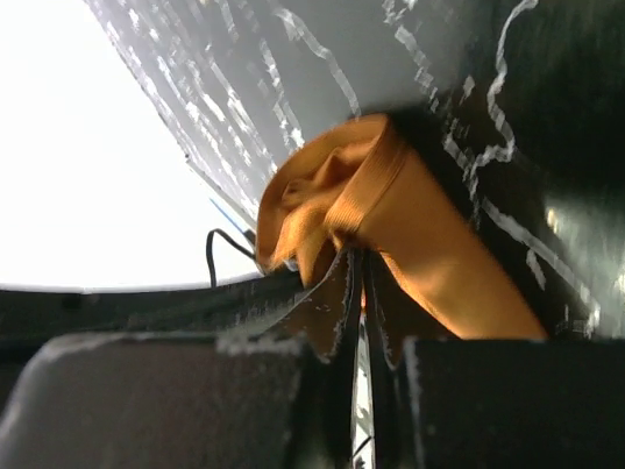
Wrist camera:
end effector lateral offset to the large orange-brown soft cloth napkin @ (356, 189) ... 1 millimetre left
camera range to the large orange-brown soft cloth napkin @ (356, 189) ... 118 millimetres
